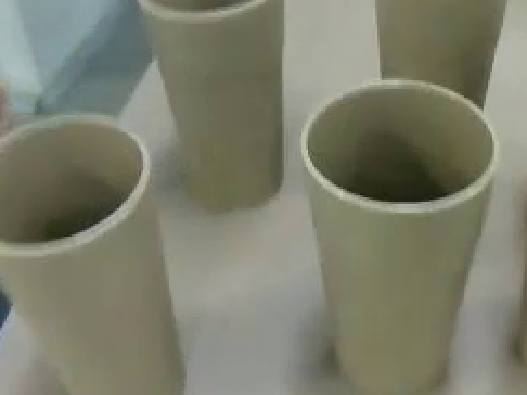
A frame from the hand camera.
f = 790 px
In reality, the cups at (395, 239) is 7.4 cm wide.
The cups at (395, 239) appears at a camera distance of 32.1 cm.
